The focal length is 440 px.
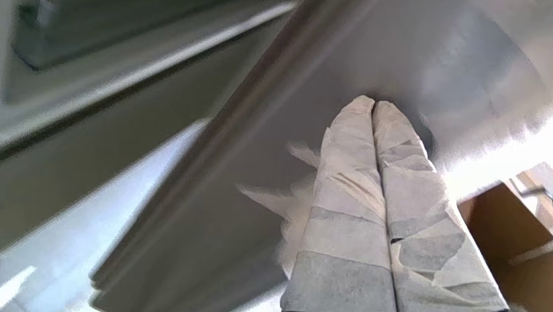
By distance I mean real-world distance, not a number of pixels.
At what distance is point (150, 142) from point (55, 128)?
8.6 cm

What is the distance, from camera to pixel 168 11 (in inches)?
19.70

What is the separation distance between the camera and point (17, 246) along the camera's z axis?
374 mm

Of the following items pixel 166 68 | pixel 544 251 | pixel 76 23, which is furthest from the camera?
pixel 544 251

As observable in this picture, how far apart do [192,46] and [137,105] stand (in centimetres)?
9.1

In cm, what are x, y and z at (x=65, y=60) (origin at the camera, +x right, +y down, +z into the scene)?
(-18.2, -8.3, 40.6)

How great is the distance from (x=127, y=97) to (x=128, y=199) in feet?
0.373

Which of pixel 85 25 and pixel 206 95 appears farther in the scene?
pixel 206 95

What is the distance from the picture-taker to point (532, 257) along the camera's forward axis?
1.453 meters

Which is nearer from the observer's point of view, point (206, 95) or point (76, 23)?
point (76, 23)

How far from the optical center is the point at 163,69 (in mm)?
500

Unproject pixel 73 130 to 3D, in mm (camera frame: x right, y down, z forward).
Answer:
(-189, -24, 441)

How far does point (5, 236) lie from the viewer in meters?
0.369

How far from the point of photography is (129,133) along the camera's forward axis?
18.38 inches

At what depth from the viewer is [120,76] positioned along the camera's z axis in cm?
43.8

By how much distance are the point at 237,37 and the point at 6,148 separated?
30.6 cm

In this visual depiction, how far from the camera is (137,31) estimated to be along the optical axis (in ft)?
1.531

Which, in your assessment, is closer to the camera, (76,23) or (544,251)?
(76,23)

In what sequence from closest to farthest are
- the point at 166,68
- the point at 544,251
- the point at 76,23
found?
the point at 76,23 → the point at 166,68 → the point at 544,251

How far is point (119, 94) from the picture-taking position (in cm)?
46.9

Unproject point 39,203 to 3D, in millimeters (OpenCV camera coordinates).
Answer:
(-194, 39, 393)

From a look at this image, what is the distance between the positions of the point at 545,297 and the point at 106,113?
1427mm

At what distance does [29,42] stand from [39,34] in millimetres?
10
